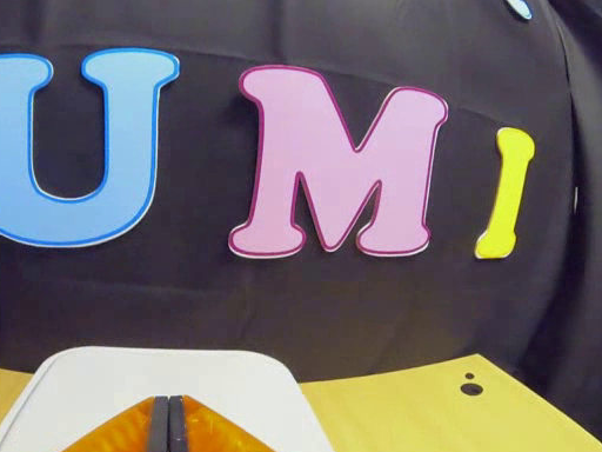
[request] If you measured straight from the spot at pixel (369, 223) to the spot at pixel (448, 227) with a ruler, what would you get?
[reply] 18.2 cm.
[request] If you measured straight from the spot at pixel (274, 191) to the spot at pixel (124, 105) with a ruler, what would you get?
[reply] 25.1 cm.
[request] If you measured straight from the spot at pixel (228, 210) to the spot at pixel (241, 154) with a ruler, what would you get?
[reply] 9.2 cm.
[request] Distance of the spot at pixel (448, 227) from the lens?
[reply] 67.9 cm.
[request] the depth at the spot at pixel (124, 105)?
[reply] 42.7 cm.
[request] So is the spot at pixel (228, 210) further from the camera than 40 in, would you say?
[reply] No.
